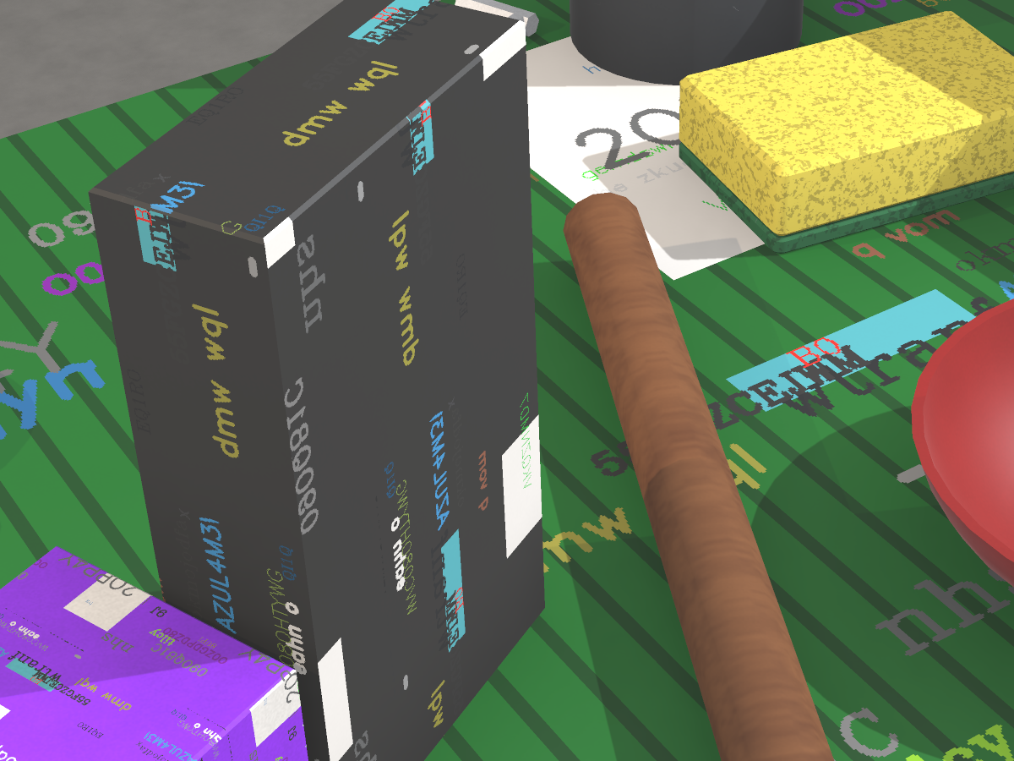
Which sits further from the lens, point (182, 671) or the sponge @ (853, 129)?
The sponge @ (853, 129).
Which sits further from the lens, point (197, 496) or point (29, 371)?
Point (29, 371).
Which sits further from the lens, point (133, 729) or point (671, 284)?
Point (671, 284).
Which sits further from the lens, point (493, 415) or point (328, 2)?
Point (328, 2).
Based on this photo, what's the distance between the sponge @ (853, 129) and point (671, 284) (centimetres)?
Approx. 7.8 cm.
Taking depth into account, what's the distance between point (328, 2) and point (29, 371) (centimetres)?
Approx. 228.7 cm.
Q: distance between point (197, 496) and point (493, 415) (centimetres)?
Approx. 8.2 cm.
